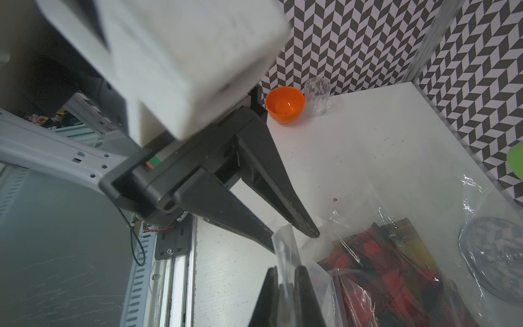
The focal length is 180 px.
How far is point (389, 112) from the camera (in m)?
0.561
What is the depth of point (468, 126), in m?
0.491
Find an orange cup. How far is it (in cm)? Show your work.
Pixel: (284, 99)
Opposite edges: (285, 86), (285, 123)
Size in the image = 123 − 86 = 37 px
Physical size ≈ 11.6 cm
Depth = focal length × physical size / size in the image = 180 × 11.6 / 37 = 56.4 cm
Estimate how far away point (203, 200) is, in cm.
9.8
